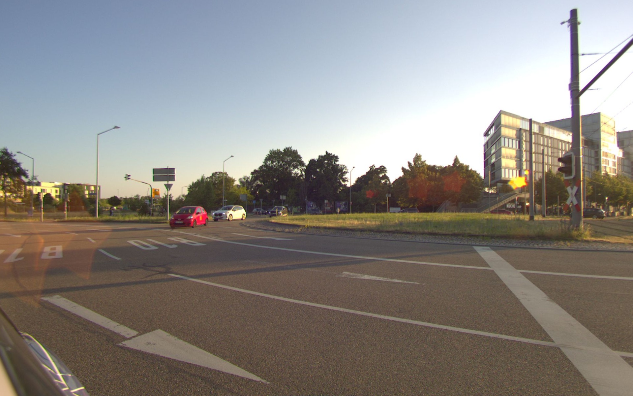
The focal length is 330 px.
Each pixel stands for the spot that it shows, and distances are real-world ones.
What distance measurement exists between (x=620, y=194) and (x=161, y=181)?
3398 inches

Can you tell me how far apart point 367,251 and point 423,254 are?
5.28 ft

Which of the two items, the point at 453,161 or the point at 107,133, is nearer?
the point at 107,133

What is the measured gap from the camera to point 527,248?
34.6ft

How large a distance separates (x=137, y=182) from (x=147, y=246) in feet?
138

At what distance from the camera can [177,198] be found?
60.6 m

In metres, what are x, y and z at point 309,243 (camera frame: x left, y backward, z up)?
(0.09, -12.30, -1.69)

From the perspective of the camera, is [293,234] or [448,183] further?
[448,183]

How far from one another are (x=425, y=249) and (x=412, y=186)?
64718 mm

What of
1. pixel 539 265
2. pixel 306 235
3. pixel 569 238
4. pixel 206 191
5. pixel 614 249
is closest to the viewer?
pixel 539 265

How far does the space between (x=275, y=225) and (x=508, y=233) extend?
46.9 feet

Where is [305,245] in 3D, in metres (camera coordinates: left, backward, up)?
(0.23, -11.58, -1.67)

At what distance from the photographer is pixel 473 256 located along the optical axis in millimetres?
8935

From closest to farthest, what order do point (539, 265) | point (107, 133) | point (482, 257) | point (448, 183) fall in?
1. point (539, 265)
2. point (482, 257)
3. point (107, 133)
4. point (448, 183)

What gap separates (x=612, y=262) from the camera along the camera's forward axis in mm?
7828

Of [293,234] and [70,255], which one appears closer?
[70,255]

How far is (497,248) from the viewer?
10.3 metres

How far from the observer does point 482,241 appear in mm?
11613

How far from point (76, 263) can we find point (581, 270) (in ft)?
39.4

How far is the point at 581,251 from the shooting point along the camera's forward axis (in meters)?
9.60

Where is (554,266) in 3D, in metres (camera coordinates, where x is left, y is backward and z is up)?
(-5.46, -7.39, -1.52)

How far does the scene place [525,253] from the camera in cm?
941

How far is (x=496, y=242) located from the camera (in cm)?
1144
